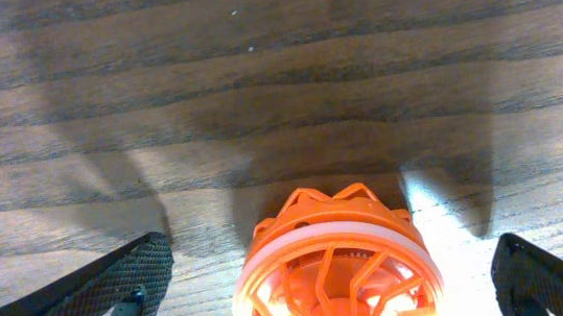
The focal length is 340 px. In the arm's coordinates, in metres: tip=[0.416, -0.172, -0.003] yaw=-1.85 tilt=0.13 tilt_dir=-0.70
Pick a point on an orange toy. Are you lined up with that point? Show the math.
Orange toy: pixel (339, 256)
Going straight down, the gripper lands at: (323, 251)
Offset right in the image ≈ 0.003 m
Offset up in the image ≈ 0.012 m
Image right, in the arm's axes = (cos(yaw), sin(yaw)) = (cos(-1.85), sin(-1.85)) = (-0.276, -0.961)
Image up, in the arm's axes = (-sin(yaw), cos(yaw)) = (0.961, -0.276)
Move = offset right · image right + offset up · image up = 0.003 · (-0.276, -0.961) + 0.012 · (0.961, -0.276) = (0.011, -0.006) m
Goal = tip + move = (0.416, -0.172) + (0.011, -0.006) = (0.427, -0.178) m
Length of the move = √(0.011² + (-0.006)²) = 0.013 m
Lined up (within 0.02 m)? 0.013 < 0.02, so yes
